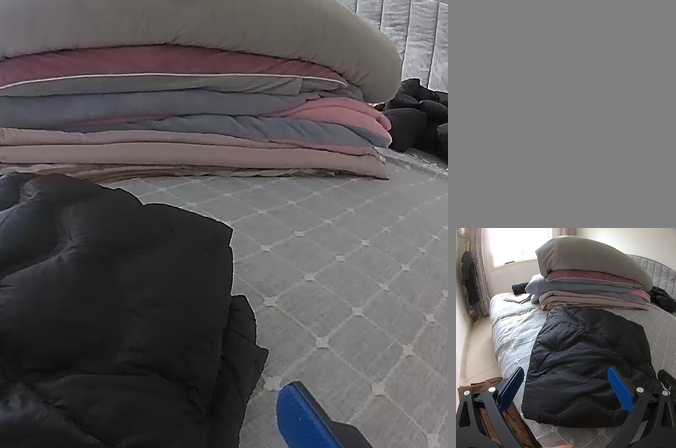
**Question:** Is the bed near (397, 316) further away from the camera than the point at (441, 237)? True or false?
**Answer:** false

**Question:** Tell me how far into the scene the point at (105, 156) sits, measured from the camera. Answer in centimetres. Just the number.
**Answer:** 61.5

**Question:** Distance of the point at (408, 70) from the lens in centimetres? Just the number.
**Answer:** 138.0

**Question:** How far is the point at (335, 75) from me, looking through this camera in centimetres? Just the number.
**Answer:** 73.5

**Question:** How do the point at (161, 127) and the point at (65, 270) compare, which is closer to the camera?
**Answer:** point at (65, 270)

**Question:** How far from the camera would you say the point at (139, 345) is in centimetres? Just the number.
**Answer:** 19.9

